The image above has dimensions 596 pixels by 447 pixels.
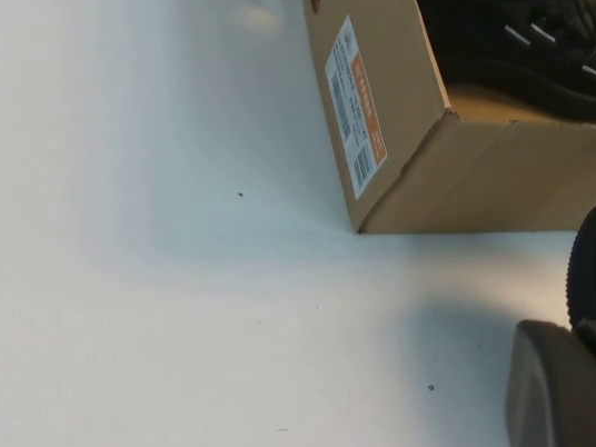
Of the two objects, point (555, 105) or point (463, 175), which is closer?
point (463, 175)

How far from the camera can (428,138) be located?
0.33m

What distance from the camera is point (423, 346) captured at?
396mm

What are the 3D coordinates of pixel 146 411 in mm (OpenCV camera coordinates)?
(-75, 94, 338)

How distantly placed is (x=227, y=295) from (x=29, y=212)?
0.381 ft

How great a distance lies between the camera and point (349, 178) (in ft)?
1.38

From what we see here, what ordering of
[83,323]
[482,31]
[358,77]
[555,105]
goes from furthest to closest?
[555,105]
[482,31]
[358,77]
[83,323]

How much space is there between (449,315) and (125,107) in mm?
239

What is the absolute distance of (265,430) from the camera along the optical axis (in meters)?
0.35

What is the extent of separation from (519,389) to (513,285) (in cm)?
34.3

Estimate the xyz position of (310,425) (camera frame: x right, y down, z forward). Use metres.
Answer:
(0.007, 0.107, 0.355)

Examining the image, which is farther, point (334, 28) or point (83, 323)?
point (334, 28)

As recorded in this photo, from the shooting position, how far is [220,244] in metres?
0.40

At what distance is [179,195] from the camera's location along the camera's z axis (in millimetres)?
404

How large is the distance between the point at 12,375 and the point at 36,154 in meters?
0.13

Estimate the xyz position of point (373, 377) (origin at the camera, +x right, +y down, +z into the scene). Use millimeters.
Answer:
(42, 87, 377)

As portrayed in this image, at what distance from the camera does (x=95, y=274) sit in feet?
1.20

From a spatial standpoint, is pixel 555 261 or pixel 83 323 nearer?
pixel 83 323

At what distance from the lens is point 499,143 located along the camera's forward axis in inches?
13.47

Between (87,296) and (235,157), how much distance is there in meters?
0.13

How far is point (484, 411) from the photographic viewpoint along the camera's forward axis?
38.5 centimetres

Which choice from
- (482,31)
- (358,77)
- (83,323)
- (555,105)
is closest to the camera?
(83,323)

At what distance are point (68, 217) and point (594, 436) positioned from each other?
1.185 ft
